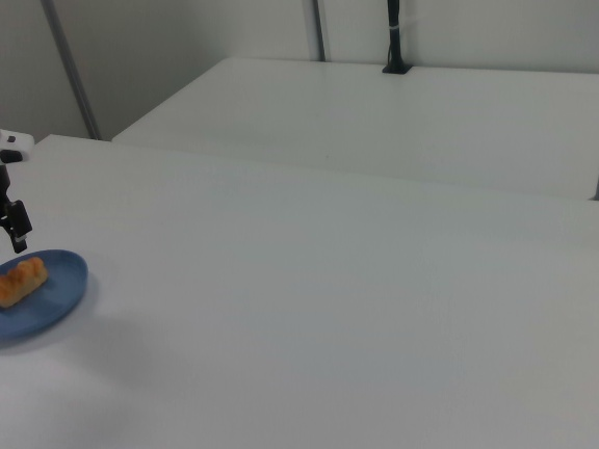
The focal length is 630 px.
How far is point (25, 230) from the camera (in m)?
1.080
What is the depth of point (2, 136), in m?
1.038
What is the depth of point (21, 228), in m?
1.082
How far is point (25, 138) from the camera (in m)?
1.055
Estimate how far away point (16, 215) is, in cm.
106.0
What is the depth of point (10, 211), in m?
1.049
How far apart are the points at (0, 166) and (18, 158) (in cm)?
4.5
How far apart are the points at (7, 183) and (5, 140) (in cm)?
8.1
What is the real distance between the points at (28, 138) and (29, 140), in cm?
0.6
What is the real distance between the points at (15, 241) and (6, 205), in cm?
7.4
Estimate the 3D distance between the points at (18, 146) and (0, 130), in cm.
5.6
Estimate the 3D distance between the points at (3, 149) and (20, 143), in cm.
2.8
